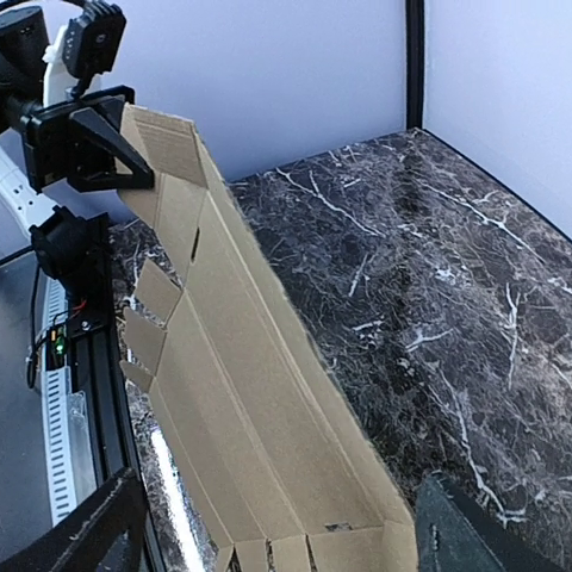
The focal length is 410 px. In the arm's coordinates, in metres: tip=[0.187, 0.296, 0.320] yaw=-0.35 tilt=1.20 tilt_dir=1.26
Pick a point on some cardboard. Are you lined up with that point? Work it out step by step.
Cardboard: pixel (277, 461)
Going straight down, the gripper lands at: (313, 550)
Offset right in the image ≈ -0.019 m
Offset up in the image ≈ 0.051 m
Image right, in the arm's axes = (cos(yaw), sin(yaw)) = (cos(-0.35), sin(-0.35)) = (0.939, -0.343)
Image up, in the arm's axes = (-sin(yaw), cos(yaw)) = (0.343, 0.939)
Move = offset right * image right + offset up * image up = -0.019 * (0.939, -0.343) + 0.051 * (0.343, 0.939) = (0.000, 0.054) m
Goal = tip + move = (0.187, 0.296) + (0.000, 0.054) = (0.187, 0.350) m
Distance to move = sqrt(0.000^2 + 0.054^2) = 0.054 m
Lined up (within 0.02 m)? 0.054 >= 0.02, so no
